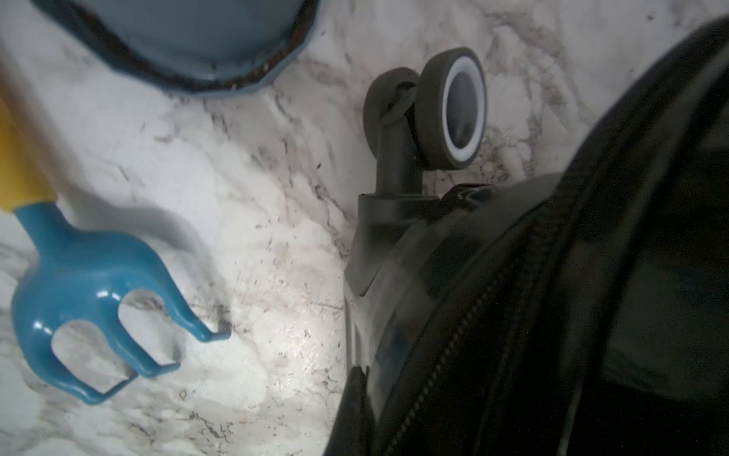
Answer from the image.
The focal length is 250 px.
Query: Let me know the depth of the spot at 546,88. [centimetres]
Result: ~20.1 centimetres
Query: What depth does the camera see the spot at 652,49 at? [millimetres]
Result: ~222 millimetres
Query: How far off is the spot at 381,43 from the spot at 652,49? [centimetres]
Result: ~25.0 centimetres
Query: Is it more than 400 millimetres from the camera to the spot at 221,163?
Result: No
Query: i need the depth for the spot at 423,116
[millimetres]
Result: ~117 millimetres
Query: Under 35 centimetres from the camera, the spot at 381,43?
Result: Yes
